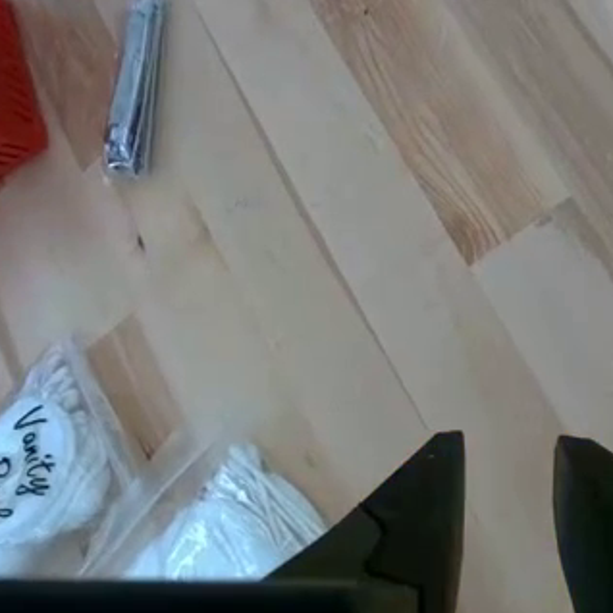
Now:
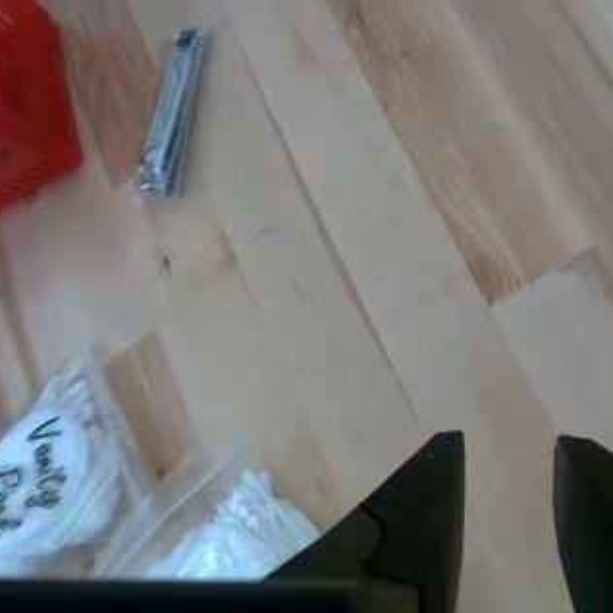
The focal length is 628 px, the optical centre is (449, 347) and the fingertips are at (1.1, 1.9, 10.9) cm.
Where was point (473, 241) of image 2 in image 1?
[447, 199]
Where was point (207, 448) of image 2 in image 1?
[193, 427]
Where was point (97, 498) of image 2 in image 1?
[87, 483]
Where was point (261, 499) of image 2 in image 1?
[250, 474]
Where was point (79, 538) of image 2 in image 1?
[73, 523]
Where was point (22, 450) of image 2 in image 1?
[8, 439]
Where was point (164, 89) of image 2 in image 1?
[125, 64]
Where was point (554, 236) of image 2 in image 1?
[529, 188]
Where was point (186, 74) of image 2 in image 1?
[145, 47]
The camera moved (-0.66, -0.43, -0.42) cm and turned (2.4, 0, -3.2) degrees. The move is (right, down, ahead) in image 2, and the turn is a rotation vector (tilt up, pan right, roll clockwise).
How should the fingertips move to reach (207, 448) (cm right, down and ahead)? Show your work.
Match in image 1: (193, 427)
Lens distortion: small
Corrected for the turn = (193, 427) rotated by (-2.4, 0, 3.2) degrees = (187, 439)
Disparity in x = 187 - 207 = -20 px
Pixels from centre = 187 - 449 = -262 px
Depth = (focal length × move right - pixels from centre × move ahead) / disparity = (628 × (-0.66) - (-262) × (-0.42)) / (-20) = (-414.48 - 110.04) / (-20) = -524.52 / (-20) = 26.2 cm
Right of the camera = (x - centre x) × depth / focal length = (207 - 449) × 26.2 / 628 = -10.1 cm
Down from the camera = (y - centre y) × depth / focal length = (448 - 347) × 26.2 / 628 = 4.2 cm
Offset = (right, down, depth) - fingertips = (-10.1, 4.2, 26.2) - (1.1, 1.9, 10.9) = (-11.2, 2.3, 15.3) cm
If I closed now, would that point be between the fingertips? no
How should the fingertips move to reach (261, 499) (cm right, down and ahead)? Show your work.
Match in image 1: (250, 474)
Lens distortion: small
Corrected for the turn = (250, 474) rotated by (-2.4, 0, 3.2) degrees = (241, 490)
Disparity in x = 241 - 261 = -20 px
Pixels from centre = 241 - 449 = -208 px
Depth = (focal length × move right - pixels from centre × move ahead) / disparity = (628 × (-0.66) - (-208) × (-0.42)) / (-20) = (-414.48 - 87.36) / (-20) = -501.84 / (-20) = 25.1 cm
Right of the camera = (x - centre x) × depth / focal length = (261 - 449) × 25.1 / 628 = -7.5 cm
Down from the camera = (y - centre y) × depth / focal length = (499 - 347) × 25.1 / 628 = 6.1 cm
Offset = (right, down, depth) - fingertips = (-7.5, 6.1, 25.1) - (1.1, 1.9, 10.9) = (-8.6, 4.2, 14.2) cm
If I closed now, would that point be between the fingertips? no
